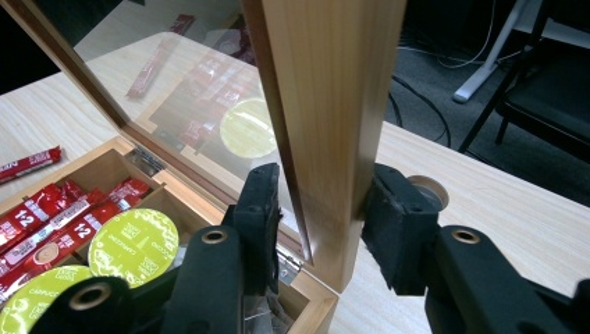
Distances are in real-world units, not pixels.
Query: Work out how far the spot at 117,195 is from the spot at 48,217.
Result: Close to 4.6cm.
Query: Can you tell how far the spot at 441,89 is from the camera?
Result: Estimated at 158.1cm.
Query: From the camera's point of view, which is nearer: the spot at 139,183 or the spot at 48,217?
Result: It looks like the spot at 48,217 is nearer.
